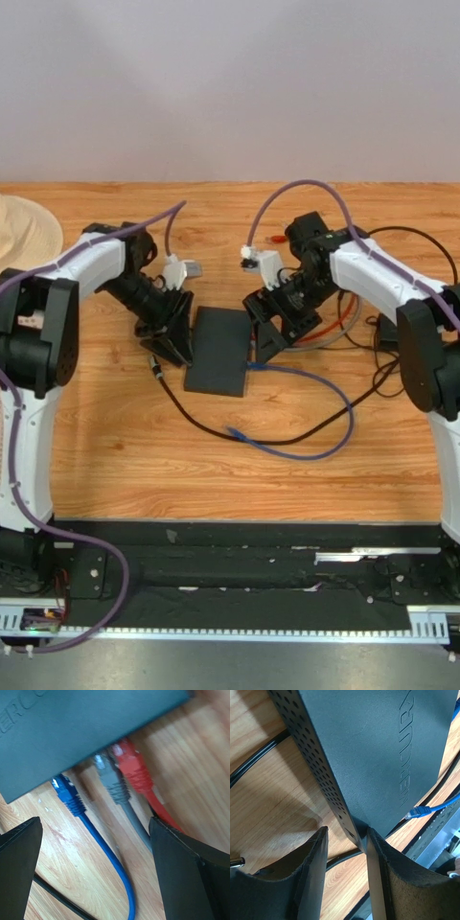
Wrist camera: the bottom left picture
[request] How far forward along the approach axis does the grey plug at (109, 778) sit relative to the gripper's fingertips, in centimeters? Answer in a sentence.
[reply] Only counting the approach direction, the grey plug at (109, 778) is forward of the fingertip plane by 1.5 cm.
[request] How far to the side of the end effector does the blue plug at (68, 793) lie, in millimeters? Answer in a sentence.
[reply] Compared with the fingertips, the blue plug at (68, 793) sits off to the side by 19 mm to the left.
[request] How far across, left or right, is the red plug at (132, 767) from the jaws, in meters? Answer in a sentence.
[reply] I need to move sideways to line up with the red plug at (132, 767), and the move is 0.021 m to the right.
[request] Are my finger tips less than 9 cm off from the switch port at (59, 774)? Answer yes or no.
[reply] yes
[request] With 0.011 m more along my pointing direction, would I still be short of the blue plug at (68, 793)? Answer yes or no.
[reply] yes
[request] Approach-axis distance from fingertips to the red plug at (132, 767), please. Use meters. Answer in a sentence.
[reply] The fingertips would draw level with the red plug at (132, 767) after a forward move of 0.009 m.
